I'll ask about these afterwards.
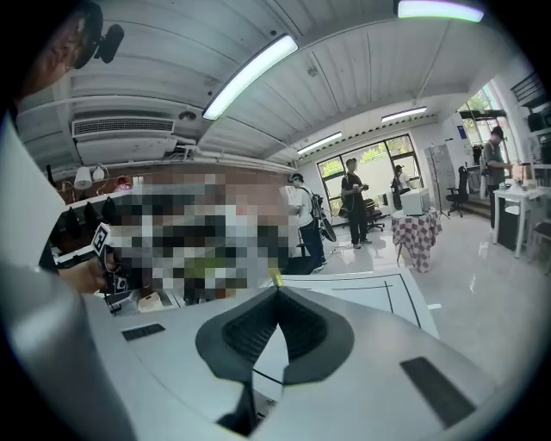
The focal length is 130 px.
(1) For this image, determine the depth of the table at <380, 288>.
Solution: 0.44 metres
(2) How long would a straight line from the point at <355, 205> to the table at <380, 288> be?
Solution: 2.64 metres
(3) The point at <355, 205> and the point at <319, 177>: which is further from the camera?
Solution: The point at <319, 177>
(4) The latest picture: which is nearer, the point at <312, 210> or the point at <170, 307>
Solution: The point at <170, 307>
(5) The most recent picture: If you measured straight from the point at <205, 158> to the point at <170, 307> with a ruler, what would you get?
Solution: 2.45 metres
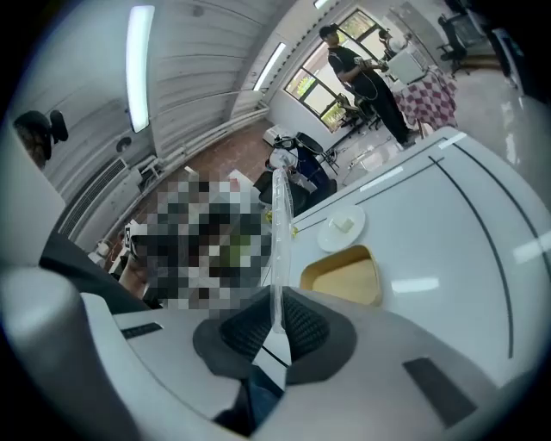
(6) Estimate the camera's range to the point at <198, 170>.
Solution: 2.34 metres
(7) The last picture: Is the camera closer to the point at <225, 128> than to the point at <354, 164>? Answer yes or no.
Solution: No
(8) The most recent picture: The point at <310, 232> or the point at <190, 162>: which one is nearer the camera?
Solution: The point at <310, 232>
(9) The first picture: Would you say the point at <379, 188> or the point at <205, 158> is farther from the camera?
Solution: The point at <379, 188>
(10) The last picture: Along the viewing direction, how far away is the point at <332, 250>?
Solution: 0.34 metres
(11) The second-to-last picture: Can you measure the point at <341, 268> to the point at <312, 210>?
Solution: 1.17 metres
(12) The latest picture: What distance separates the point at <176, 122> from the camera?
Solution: 1.68 metres
